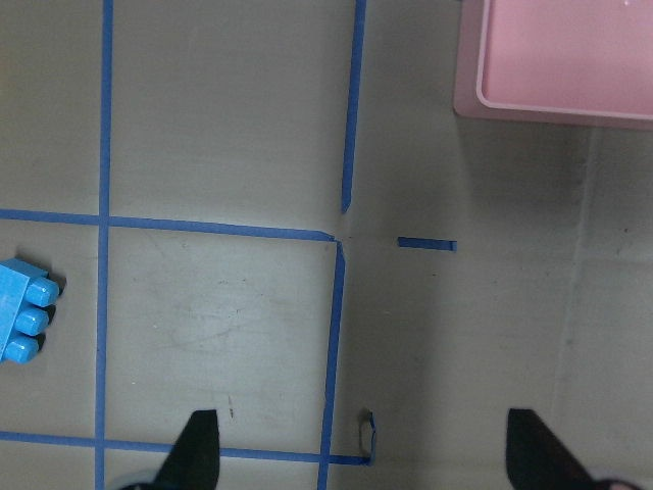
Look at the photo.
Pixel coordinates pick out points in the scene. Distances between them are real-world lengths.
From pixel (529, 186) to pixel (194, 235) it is 34 centimeters.
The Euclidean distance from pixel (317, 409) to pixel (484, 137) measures 33 centimeters.
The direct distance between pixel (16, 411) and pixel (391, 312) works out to 41 centimeters.
